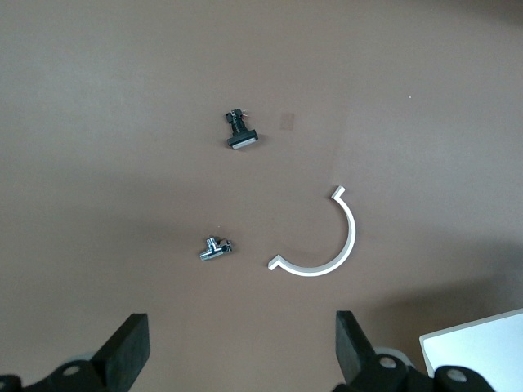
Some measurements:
Side offset from my fingertips to the white curved strip at x=279, y=261? (in cm) Roughly is fine. Answer: 4cm to the right
How far must I push the gripper forward so the fingertips line up with the white curved strip at x=279, y=261? (in cm) Roughly is fine. Answer: 39cm
